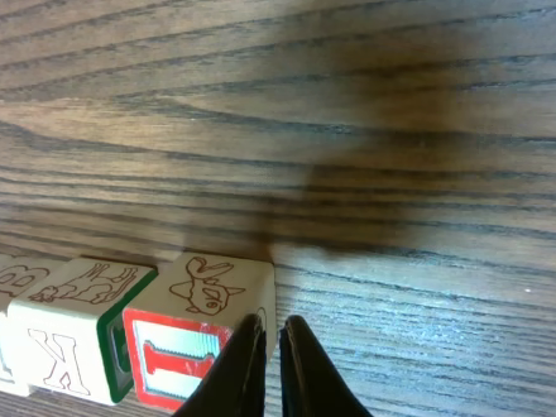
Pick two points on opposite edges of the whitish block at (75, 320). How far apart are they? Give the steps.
True span: about 3.9 cm
Opposite edges: (60, 390), (89, 259)
Span in the image = sqrt((89 - 60)^2 + (390 - 259)^2) = 134 px
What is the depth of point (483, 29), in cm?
8.5
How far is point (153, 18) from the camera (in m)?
0.105
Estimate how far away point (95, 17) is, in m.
0.110
